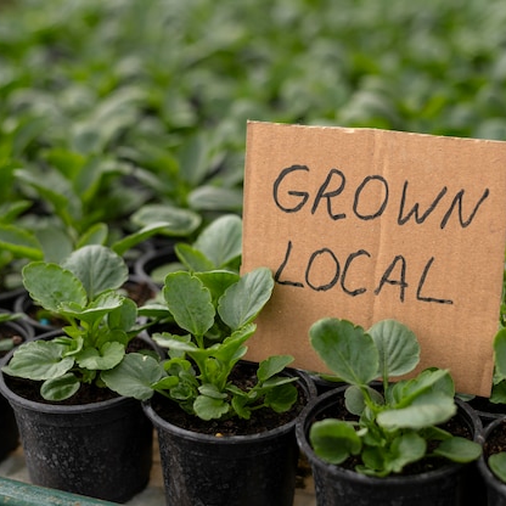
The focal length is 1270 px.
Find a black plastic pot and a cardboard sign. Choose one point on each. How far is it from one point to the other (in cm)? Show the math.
Black plastic pot: at (84, 444), depth ≈ 75.9 cm
Cardboard sign: at (378, 239), depth ≈ 74.2 cm
Difference in the image plane ≈ 21.4 cm
Depth difference = 75.9 - 74.2 = 1.7 cm
Total distance = √(difference in the image plane² + depth difference²) = √(21.4² + 1.7²) = 21.5 cm
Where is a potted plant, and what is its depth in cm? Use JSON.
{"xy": [74, 383], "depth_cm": 76.0}
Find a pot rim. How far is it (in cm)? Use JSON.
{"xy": [371, 478], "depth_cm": 66.5}
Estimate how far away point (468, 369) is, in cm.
73.1
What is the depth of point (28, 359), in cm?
74.7
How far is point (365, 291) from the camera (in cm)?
74.6
